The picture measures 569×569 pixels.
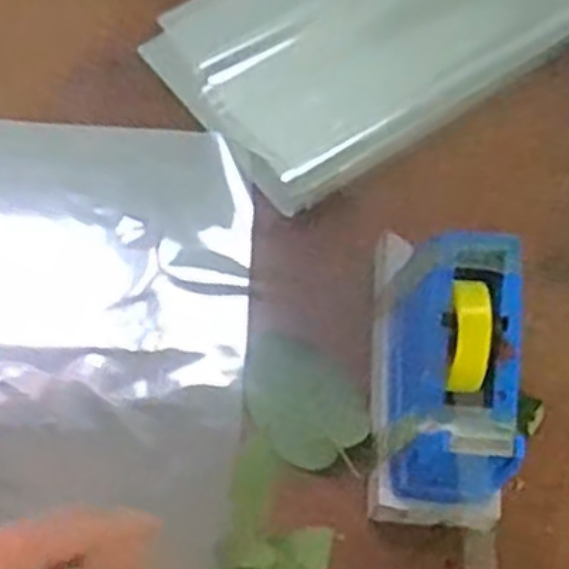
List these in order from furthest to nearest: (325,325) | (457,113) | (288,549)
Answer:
(457,113)
(325,325)
(288,549)

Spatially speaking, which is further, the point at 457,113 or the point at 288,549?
the point at 457,113

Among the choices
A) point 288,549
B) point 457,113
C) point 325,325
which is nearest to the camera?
point 288,549

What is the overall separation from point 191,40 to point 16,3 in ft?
0.489

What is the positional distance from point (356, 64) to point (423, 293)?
0.730ft

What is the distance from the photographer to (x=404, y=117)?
656 mm

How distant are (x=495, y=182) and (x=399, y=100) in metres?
0.086

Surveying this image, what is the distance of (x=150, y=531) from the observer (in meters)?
0.377

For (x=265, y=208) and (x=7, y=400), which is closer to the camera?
(x=7, y=400)

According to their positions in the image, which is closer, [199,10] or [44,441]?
[44,441]

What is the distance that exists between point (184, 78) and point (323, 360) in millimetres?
217

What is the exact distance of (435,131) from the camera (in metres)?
0.657

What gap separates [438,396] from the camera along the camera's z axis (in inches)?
19.40

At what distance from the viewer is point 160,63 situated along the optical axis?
2.156 ft

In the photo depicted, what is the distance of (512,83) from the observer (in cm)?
67.8

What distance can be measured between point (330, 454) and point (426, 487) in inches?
2.57

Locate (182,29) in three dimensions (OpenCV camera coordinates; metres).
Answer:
(-0.072, -0.177, 0.671)

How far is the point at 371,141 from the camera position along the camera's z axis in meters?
0.642

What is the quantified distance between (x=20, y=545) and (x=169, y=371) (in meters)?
0.258

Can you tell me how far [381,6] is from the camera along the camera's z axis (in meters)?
0.691

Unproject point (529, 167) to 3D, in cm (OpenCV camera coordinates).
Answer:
(16.2, -7.7, 65.2)

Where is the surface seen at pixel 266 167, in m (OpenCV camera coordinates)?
(-0.012, -0.075, 0.621)

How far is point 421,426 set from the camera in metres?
0.498
